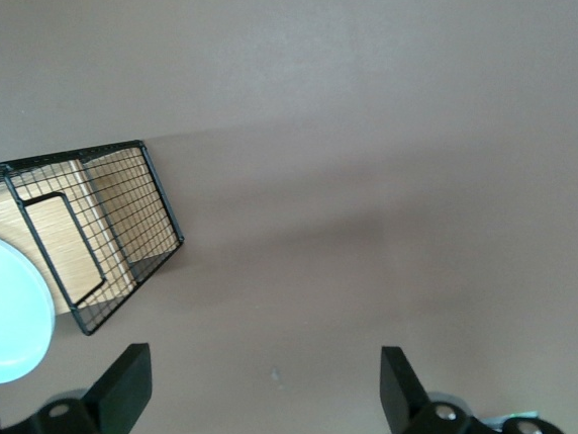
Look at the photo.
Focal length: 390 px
Is pixel 206,116 less than 30 cm out from the lens? True or false? -> false
Need to know if pixel 55,214 is further from the camera than pixel 264,119. True or false? -> false
Which of pixel 372,370 and pixel 128,417 is at the greater distance from the camera? -> pixel 372,370
What is the distance between the camera and pixel 98,0? -> 49.2 cm
what depth is pixel 242,221 at -> 56.0 cm
